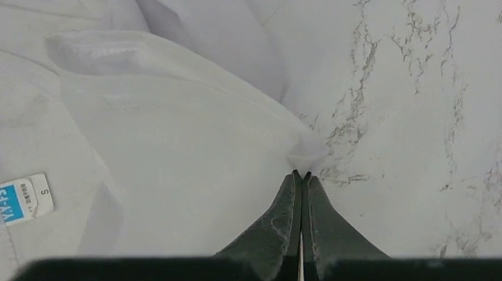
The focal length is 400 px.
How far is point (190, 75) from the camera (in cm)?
24.3
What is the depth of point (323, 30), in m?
0.316
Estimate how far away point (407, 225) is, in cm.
32.9
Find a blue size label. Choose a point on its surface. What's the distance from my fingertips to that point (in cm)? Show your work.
Where the fingertips would meet: at (302, 185), depth: about 14.9 cm
Blue size label: at (5, 194), depth: about 23.5 cm
Forward = object depth - fingertip depth = 23.5 - 14.9 = 8.6 cm
Right of the fingertips: about -17.7 cm
Down from the fingertips: about 1.8 cm
Distance = sqrt(forward^2 + right^2 + down^2) = sqrt(8.6^2 + (-17.7)^2 + 1.8^2) = 19.8 cm
